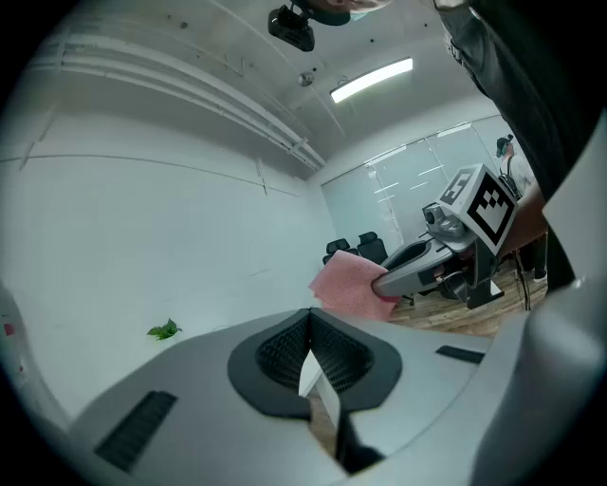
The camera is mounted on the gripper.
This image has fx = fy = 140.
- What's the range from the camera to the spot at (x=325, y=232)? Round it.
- Around 290 cm.
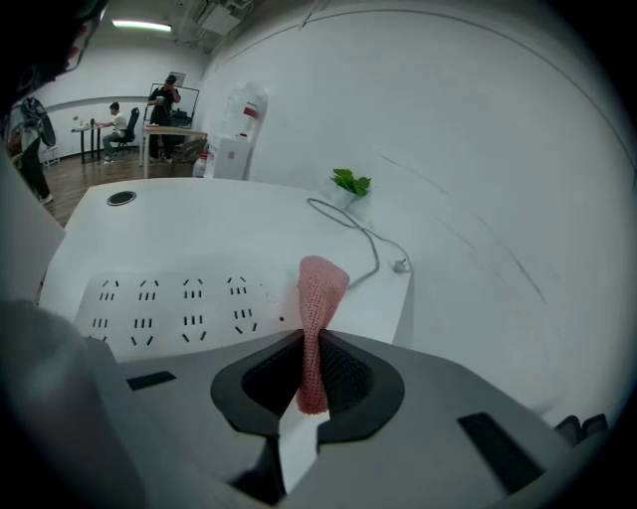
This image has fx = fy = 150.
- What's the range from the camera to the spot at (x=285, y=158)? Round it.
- Around 91 cm.
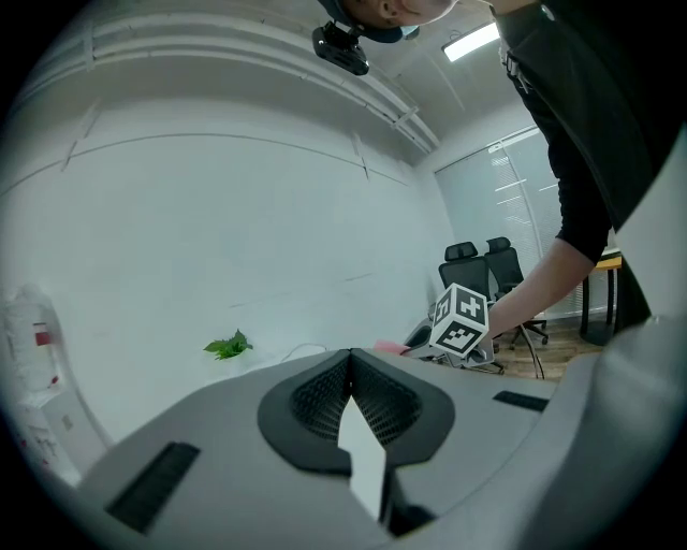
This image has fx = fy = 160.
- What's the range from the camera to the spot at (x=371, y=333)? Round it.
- Around 119 cm.
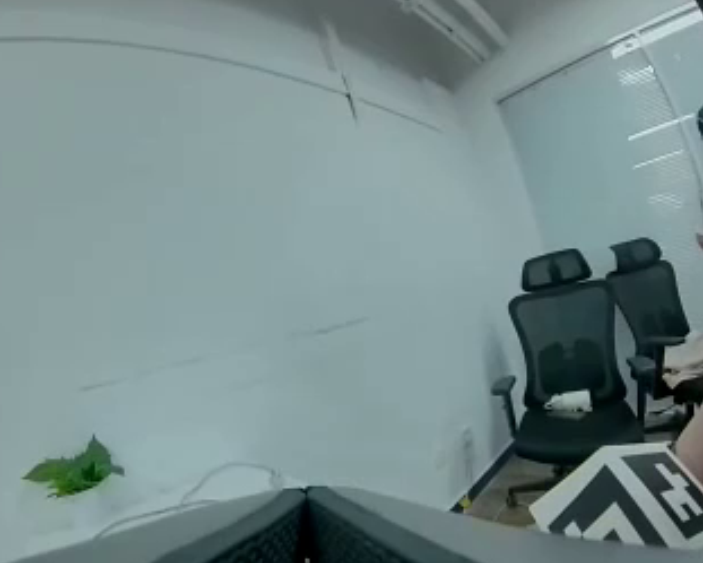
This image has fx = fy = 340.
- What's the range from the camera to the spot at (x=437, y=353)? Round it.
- Around 158 cm.
